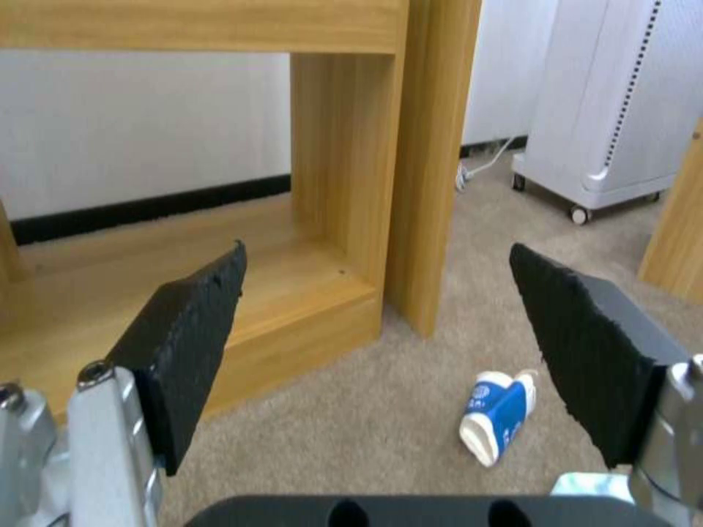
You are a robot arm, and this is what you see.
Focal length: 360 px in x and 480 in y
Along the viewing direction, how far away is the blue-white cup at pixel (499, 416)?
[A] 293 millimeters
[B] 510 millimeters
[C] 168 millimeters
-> [B]
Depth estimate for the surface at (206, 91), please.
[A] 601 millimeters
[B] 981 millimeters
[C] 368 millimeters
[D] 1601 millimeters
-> [B]
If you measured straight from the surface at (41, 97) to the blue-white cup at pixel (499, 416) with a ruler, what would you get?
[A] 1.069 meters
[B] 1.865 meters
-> [A]
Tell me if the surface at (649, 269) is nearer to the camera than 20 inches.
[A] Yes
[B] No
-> [B]
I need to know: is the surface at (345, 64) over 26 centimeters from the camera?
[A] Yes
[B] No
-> [A]
